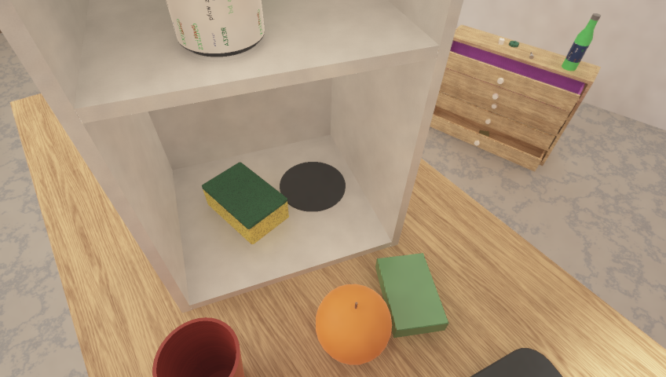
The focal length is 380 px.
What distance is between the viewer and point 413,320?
0.415 meters

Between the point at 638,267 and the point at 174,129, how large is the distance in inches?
73.27

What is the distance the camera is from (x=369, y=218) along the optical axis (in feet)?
1.711

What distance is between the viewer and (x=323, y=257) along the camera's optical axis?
478 mm

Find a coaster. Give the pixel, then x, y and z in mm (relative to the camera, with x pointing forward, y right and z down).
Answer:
(312,186), at (554, -30, -3)

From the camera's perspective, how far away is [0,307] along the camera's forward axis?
4.544 feet

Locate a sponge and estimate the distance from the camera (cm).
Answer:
(246,202), 48.4 cm

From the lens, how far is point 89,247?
1.616ft

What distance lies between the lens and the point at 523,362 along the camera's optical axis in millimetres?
398

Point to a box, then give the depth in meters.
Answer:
(411,295), 0.434 meters

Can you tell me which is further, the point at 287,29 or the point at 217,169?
the point at 217,169

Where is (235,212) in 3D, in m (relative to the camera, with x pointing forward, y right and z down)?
(0.473, -0.123, 0.030)

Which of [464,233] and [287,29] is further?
[464,233]

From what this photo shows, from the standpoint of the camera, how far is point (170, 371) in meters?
0.320

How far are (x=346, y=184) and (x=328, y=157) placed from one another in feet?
0.210

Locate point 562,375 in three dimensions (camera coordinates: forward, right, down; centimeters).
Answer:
(40.0, 24.5, 19.9)

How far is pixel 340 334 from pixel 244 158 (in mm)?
337

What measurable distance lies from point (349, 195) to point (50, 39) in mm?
391

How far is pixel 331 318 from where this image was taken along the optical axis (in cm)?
36.7

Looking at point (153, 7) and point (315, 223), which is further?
point (315, 223)
